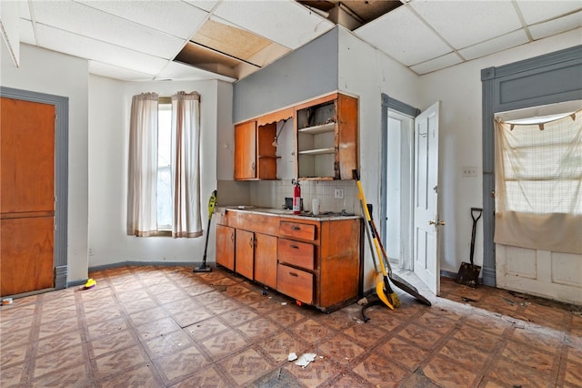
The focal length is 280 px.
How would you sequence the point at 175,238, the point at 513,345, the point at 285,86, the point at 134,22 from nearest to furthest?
the point at 513,345 < the point at 134,22 < the point at 285,86 < the point at 175,238

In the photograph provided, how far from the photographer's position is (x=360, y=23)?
300 cm

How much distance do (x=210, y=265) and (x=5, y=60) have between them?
122 inches

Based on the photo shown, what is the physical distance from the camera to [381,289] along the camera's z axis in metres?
2.73

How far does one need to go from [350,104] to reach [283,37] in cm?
102

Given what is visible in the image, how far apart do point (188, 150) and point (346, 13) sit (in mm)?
2687

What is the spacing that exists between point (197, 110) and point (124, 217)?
192 centimetres

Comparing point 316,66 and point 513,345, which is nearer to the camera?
point 513,345

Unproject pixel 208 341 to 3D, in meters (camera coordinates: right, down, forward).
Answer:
(-0.62, 1.11, 2.10)

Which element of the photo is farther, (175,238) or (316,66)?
(175,238)

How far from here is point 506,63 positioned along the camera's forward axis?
3.23 metres

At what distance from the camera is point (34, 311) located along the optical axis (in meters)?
2.61

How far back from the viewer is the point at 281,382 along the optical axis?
5.45 feet

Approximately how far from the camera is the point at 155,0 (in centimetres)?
239

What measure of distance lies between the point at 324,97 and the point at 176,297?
103 inches

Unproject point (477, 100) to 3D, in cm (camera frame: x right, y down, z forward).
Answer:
(232, -115, 345)

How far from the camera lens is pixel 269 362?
184cm

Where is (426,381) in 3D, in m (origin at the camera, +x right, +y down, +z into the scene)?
(0.81, 1.12, 1.67)

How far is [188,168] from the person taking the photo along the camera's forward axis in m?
4.07

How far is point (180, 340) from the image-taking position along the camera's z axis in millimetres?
2119

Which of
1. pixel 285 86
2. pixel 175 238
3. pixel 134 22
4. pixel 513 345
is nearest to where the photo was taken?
pixel 513 345

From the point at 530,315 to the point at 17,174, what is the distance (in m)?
5.33
